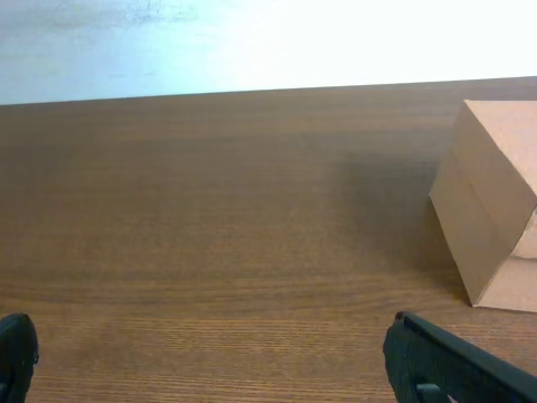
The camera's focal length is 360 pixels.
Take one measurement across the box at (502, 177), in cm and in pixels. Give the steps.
Real span ≈ 15.8 cm
Edges: (502, 102), (502, 307)
Span in pixels = 307 - 102 = 205 px
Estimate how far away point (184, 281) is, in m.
0.305
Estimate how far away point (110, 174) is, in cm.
44.4
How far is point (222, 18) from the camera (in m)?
0.537
